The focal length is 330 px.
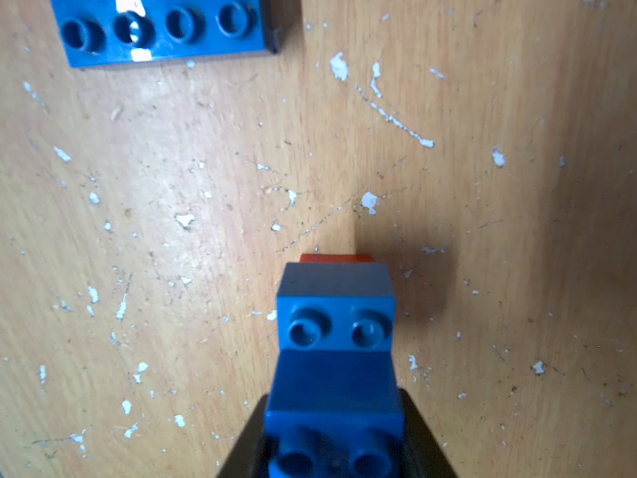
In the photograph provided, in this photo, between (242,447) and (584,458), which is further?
(584,458)

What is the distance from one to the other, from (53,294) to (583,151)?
0.236 meters

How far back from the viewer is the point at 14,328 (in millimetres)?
168

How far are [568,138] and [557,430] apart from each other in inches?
5.74

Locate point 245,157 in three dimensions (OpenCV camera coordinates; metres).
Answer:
(-0.028, -0.031, 0.129)

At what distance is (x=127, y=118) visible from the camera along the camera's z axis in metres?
0.126

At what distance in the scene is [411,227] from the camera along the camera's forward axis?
0.450 ft

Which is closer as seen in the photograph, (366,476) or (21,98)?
(366,476)

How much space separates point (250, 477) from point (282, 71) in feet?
0.371

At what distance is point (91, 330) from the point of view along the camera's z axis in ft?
0.545

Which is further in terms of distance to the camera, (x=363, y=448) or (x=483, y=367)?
(x=483, y=367)

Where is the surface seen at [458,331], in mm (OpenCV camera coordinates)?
(67, 40, 156)

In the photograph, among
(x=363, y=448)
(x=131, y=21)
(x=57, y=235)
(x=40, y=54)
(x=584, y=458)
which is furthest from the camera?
(x=584, y=458)

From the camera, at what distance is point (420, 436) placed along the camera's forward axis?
0.253 feet

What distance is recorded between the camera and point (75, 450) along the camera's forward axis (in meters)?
0.201

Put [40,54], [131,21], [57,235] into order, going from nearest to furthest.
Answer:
[131,21], [40,54], [57,235]

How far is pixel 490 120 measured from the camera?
120 millimetres

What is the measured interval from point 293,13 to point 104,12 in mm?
58

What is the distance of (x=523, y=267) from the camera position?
0.142 meters

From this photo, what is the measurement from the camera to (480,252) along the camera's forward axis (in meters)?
0.140

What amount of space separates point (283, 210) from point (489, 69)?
0.091m

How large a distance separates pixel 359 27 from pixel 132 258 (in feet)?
0.426

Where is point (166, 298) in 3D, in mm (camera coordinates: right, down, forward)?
(-71, 26, 156)
